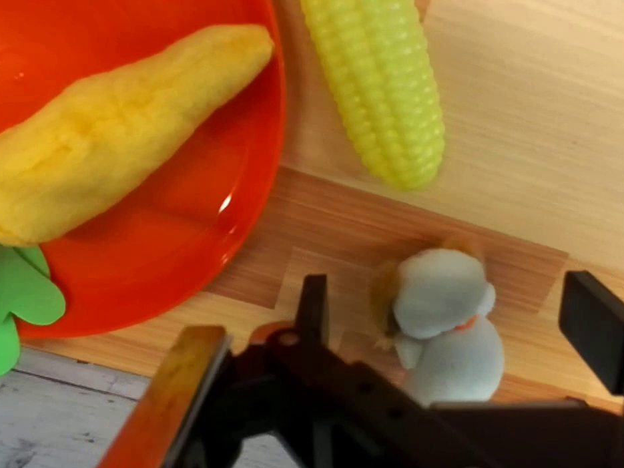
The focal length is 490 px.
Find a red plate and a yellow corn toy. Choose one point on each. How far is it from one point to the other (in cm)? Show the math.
Red plate: pixel (206, 240), depth ≈ 18.7 cm
Yellow corn toy: pixel (386, 100), depth ≈ 14.9 cm
Offset in the image plane ≈ 7.9 cm
Depth offset = 18.7 - 14.9 = 3.8 cm
Distance = sqrt(offset in the image plane^2 + depth offset^2) = sqrt(7.9^2 + 3.8^2) = 8.8 cm
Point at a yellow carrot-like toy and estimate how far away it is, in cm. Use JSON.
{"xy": [99, 137], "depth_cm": 14.4}
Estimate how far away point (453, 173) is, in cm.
18.6
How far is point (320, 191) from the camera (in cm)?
18.8
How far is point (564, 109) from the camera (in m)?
0.18
